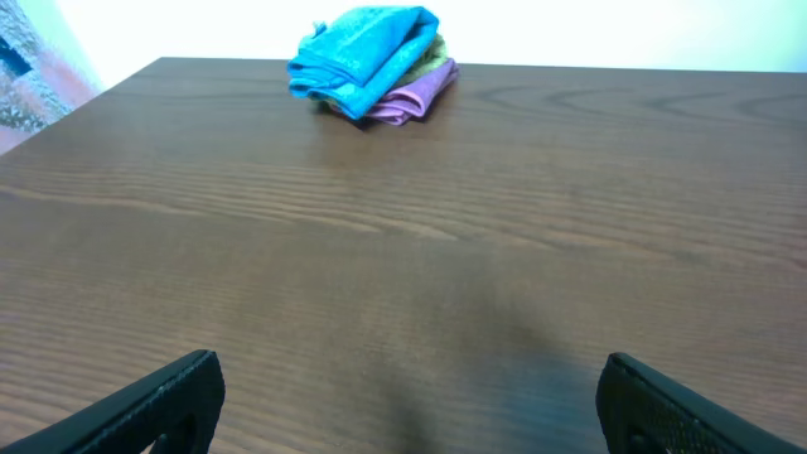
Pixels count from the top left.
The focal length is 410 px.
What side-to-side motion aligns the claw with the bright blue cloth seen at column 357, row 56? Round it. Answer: Roughly 5 cm to the left for the bright blue cloth seen at column 357, row 56.
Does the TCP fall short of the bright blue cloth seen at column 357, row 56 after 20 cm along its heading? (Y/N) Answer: Y
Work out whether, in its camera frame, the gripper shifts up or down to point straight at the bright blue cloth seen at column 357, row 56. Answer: Go up to aim at the bright blue cloth seen at column 357, row 56.
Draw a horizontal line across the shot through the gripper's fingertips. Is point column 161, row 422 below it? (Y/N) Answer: Y.
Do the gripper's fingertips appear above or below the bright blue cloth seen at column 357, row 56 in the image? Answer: In the image, the gripper's fingertips are below the bright blue cloth seen at column 357, row 56.
